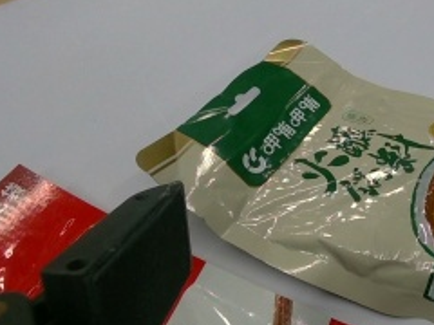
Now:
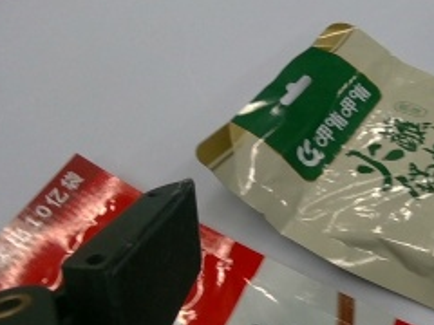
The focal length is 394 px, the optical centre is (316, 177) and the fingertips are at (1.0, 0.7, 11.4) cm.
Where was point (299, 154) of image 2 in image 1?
[245, 161]
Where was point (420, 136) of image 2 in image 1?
[365, 142]
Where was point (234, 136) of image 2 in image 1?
[178, 144]
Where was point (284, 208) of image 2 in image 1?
[226, 213]
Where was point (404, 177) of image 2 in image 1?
[347, 182]
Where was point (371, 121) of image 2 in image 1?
[319, 130]
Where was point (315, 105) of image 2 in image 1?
[263, 115]
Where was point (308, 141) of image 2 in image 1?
[254, 149]
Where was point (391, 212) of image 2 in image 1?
[333, 214]
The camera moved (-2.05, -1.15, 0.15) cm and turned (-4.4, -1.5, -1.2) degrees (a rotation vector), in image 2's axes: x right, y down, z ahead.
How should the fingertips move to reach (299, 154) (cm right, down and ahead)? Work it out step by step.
Match in image 1: (245, 161)
Lens distortion: small
With the camera's turn undone = (245, 161) rotated by (4.4, 1.5, 1.2) degrees = (256, 129)
Parallax in x = 256 - 299 = -43 px
Pixels from centre = 256 - 316 = -60 px
Depth = (focal length * move right - pixels from centre * move ahead) / parallax = (394 * (-2.05) - (-60) * 0.15) / (-43) = (-807.7 - (-9)) / (-43) = -798.7 / (-43) = 18.6 cm
Right of the camera = (x - centre x) * depth / focal length = (299 - 316) * 18.6 / 394 = -0.8 cm
Down from the camera = (y - centre y) * depth / focal length = (154 - 177) * 18.6 / 394 = -1.1 cm
Offset = (right, down, depth) - fingertips = (-0.8, -1.1, 18.6) - (1.0, 0.7, 11.4) = (-1.8, -1.8, 7.2) cm
Between the fingers? no
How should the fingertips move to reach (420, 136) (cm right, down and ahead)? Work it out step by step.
Match in image 1: (365, 142)
Lens distortion: small
With the camera's turn undone = (365, 142) rotated by (4.4, 1.5, 1.2) degrees = (377, 112)
Parallax in x = 377 - 420 = -43 px
Pixels from centre = 377 - 316 = 61 px
Depth = (focal length * move right - pixels from centre * move ahead) / parallax = (394 * (-2.05) - 61 * 0.15) / (-43) = (-807.7 - 9.15) / (-43) = -816.85 / (-43) = 19.0 cm
Right of the camera = (x - centre x) * depth / focal length = (420 - 316) * 19.0 / 394 = 5.0 cm
Down from the camera = (y - centre y) * depth / focal length = (136 - 177) * 19.0 / 394 = -2.0 cm
Offset = (right, down, depth) - fingertips = (5.0, -2.0, 19.0) - (1.0, 0.7, 11.4) = (4.0, -2.7, 7.6) cm
Between the fingers? no
